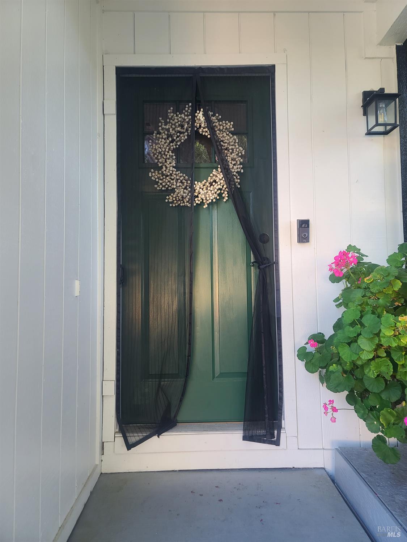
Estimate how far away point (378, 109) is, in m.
2.06
